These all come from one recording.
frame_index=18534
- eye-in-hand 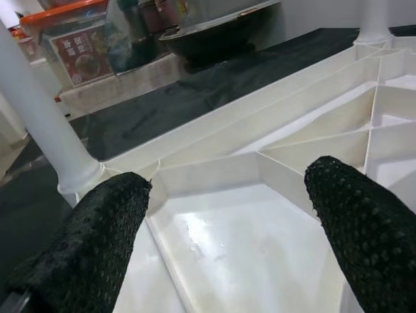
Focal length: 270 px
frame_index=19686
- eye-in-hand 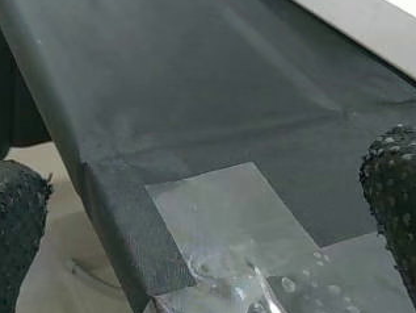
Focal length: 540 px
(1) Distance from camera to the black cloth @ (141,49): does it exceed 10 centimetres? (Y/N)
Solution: Y
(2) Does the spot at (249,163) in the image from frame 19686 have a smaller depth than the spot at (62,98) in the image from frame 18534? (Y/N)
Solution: Y
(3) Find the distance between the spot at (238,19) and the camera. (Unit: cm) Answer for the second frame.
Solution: 33 centimetres
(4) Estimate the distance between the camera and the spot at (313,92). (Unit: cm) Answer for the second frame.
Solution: 29 centimetres
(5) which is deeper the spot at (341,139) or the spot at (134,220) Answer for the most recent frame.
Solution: the spot at (341,139)
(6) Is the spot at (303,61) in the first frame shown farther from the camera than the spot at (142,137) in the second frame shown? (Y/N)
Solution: Y
